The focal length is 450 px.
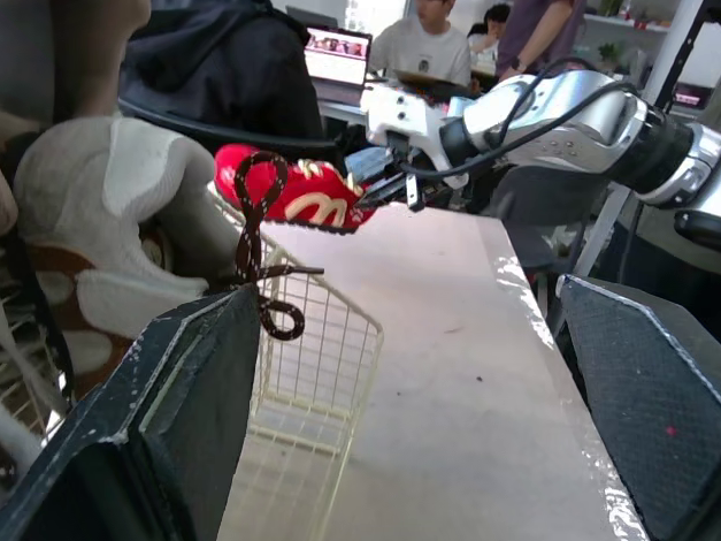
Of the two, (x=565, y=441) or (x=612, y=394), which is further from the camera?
(x=565, y=441)

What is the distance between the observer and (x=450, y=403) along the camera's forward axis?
14.60 inches

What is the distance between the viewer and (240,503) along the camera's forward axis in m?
0.266

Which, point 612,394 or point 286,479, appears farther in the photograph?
point 286,479

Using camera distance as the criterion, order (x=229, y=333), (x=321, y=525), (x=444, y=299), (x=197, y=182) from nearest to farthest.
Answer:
(x=229, y=333) < (x=197, y=182) < (x=321, y=525) < (x=444, y=299)

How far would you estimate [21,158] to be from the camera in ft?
0.487

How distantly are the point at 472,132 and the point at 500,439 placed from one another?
0.790ft

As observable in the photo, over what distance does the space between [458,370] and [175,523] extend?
369 millimetres

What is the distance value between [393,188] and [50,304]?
0.938 ft

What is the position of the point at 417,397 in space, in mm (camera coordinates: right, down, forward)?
(47, 104, 370)

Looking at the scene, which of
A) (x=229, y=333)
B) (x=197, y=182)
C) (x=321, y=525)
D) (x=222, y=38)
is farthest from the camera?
(x=222, y=38)

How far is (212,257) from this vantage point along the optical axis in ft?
0.572

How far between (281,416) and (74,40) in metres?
0.251

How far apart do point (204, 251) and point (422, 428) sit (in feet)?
0.779

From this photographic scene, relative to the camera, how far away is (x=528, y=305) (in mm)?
528

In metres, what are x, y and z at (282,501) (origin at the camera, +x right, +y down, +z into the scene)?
(-0.047, 0.140, 0.272)

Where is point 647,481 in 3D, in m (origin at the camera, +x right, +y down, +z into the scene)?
(0.045, 0.033, 0.069)

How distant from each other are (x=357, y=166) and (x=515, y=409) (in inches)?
9.71

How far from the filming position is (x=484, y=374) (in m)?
0.408

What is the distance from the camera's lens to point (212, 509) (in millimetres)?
70

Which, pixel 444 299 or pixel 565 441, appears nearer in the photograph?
pixel 565 441

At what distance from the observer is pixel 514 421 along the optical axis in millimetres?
365

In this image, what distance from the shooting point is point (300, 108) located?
0.803 metres
